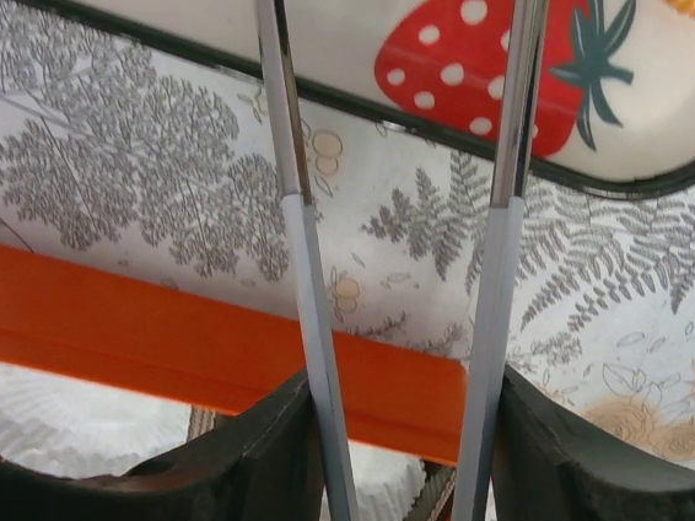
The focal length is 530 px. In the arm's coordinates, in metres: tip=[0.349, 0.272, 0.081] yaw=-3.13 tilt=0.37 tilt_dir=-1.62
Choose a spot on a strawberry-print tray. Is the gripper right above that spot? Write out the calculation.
Strawberry-print tray: pixel (663, 81)
Where the gripper would land: (405, 254)
Gap right in the picture ≈ 0.089 m
Gap up in the picture ≈ 0.065 m
Picture right, in the arm's axes = (cos(yaw), sin(yaw)) = (cos(-3.13), sin(-3.13)) = (-1.000, -0.012)
Picture up, in the arm's axes = (-sin(yaw), cos(yaw)) = (0.012, -1.000)
Move = gap right × picture right + gap up × picture up = 0.089 × (-1.000, -0.012) + 0.065 × (0.012, -1.000) = (-0.088, -0.066) m
Goal = tip + move = (0.349, 0.272) + (-0.088, -0.066) = (0.261, 0.206) m
Length of the move = √((-0.088)² + (-0.066)²) = 0.110 m
Lined up (within 0.02 m)? 0.110 ≥ 0.02, so no
